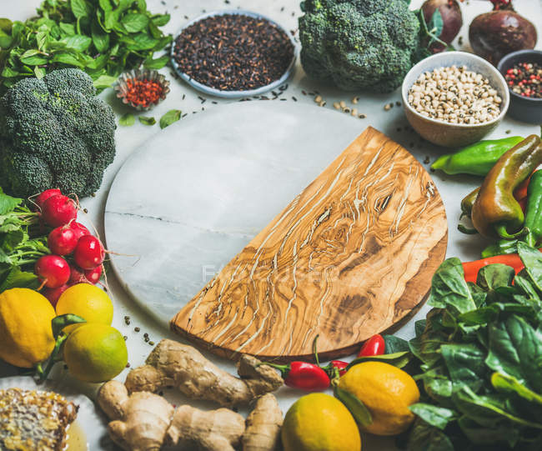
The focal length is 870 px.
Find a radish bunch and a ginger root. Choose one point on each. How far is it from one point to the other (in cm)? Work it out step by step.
Radish bunch: pixel (66, 248), depth ≈ 91.2 cm
Ginger root: pixel (202, 376), depth ≈ 84.7 cm
Difference across the image ≈ 19.3 cm
Depth difference = 91.2 - 84.7 = 6.5 cm
Straight-line distance = sqrt(difference across the image^2 + depth difference^2) = sqrt(19.3^2 + 6.5^2) = 20.4 cm
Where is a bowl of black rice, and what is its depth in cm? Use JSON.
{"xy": [233, 54], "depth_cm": 113.3}
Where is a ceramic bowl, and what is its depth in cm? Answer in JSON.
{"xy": [233, 92], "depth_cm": 110.9}
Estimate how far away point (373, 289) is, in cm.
92.3
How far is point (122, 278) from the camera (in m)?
0.935
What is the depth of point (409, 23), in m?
1.086
